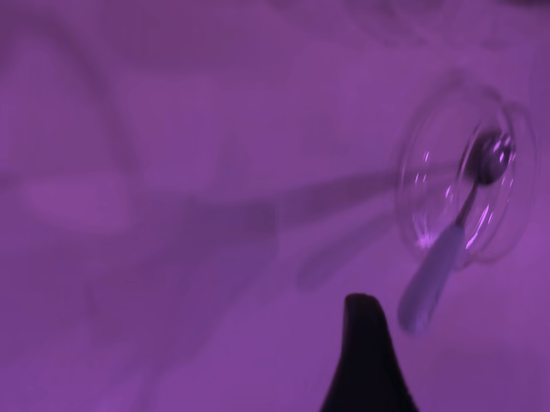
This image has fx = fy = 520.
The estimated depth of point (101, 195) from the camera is 15.2 cm.
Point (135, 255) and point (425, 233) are 15.1 cm apart.
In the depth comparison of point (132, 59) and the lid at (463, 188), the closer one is point (132, 59).
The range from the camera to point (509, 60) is 27.9 cm.
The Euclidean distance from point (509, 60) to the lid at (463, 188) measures 7.2 cm.
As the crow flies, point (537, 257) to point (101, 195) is 29.3 cm.
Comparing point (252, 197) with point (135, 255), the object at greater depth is point (252, 197).
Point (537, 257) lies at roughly 34.5 cm from the camera.
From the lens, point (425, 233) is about 25.9 cm away.
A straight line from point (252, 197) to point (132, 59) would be 6.1 cm long.
